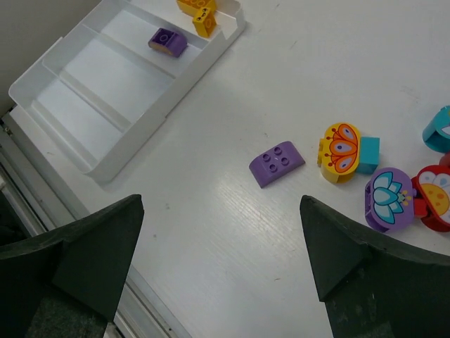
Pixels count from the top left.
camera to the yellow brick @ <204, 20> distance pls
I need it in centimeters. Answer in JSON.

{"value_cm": 42.5}

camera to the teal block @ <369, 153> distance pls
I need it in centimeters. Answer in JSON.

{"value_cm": 29.3}

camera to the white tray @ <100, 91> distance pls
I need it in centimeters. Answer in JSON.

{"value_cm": 46.8}

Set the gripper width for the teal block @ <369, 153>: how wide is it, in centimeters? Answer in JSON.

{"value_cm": 1.8}

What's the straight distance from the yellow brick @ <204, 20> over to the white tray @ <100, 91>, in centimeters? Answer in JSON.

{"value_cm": 21.0}

